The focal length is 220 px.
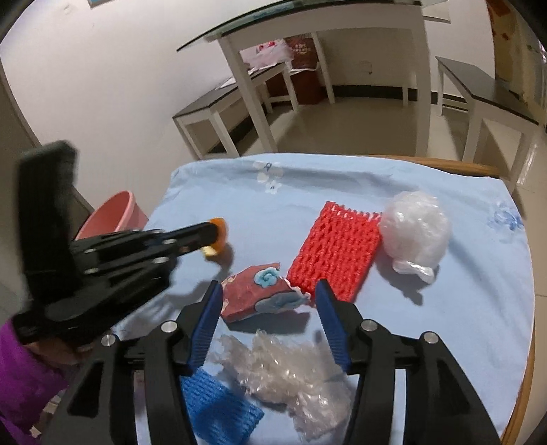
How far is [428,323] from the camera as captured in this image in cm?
12.2

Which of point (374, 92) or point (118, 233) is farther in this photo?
point (374, 92)

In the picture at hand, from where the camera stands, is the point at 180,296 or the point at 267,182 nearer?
the point at 180,296

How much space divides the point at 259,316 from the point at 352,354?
0.122 meters

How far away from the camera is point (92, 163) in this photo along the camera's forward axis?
70.9 centimetres

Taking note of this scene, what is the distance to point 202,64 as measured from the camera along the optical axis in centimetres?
108.7

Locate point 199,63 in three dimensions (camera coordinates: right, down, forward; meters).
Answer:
(-0.466, -1.029, 1.069)

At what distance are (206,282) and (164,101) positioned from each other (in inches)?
46.14

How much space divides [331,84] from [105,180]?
66.16 inches

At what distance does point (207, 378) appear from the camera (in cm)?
13.6

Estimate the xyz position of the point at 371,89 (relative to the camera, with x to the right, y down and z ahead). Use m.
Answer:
(0.797, -1.083, 1.399)

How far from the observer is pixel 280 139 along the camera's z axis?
54.43 inches

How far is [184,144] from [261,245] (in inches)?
46.09

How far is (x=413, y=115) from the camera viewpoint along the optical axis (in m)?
1.153

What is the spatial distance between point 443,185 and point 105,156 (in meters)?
1.162

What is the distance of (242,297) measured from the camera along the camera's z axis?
0.155m

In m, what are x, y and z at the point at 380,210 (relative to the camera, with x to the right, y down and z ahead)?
(0.108, -0.013, 0.201)

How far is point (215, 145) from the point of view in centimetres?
136.6

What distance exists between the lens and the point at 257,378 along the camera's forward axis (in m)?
0.107

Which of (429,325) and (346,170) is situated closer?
(429,325)

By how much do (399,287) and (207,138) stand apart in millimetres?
1394

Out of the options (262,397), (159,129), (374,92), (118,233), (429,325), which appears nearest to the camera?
(262,397)

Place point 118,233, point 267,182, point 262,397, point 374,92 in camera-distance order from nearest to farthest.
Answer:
point 262,397 < point 118,233 < point 267,182 < point 374,92
